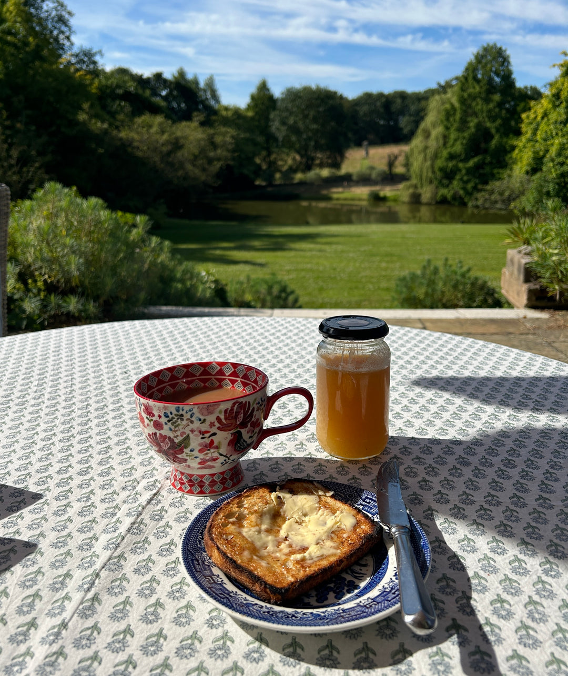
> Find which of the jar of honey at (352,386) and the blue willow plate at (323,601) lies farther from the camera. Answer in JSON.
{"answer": "jar of honey"}
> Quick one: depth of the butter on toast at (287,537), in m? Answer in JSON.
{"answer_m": 0.603}
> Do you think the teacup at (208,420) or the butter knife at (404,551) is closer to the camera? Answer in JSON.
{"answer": "butter knife"}
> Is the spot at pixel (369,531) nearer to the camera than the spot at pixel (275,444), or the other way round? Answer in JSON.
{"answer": "spot at pixel (369,531)"}
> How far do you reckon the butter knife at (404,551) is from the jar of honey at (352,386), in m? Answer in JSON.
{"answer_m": 0.211}
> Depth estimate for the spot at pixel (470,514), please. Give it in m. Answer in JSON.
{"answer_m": 0.657}
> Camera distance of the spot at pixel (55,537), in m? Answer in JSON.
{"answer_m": 0.632}
